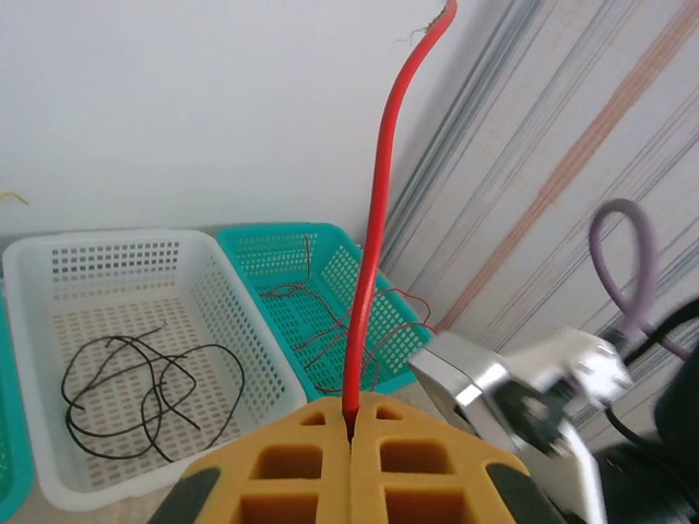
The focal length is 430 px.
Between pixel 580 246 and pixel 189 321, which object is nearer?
pixel 189 321

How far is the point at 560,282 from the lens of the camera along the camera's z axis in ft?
2.47

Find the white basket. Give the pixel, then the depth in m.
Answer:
(67,258), 0.556 m

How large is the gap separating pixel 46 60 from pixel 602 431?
3.185 ft

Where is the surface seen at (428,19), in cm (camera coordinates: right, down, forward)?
(14.7, -42.2, 74.2)

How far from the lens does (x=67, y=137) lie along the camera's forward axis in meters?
0.56

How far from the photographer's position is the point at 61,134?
1.805 feet

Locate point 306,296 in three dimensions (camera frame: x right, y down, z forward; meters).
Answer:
(-0.073, 0.070, 0.806)

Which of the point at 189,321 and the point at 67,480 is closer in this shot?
the point at 67,480

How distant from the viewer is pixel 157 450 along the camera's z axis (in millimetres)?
482

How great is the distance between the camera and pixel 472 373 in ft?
0.51

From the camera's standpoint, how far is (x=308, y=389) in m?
0.52

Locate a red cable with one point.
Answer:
[377, 218]

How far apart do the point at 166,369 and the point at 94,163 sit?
308mm

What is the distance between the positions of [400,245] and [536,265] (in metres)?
0.33

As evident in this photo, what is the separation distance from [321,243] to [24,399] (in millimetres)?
536

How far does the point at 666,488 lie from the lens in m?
0.18

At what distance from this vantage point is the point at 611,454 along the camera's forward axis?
7.88 inches

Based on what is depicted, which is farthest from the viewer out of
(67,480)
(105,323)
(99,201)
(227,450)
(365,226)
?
(365,226)
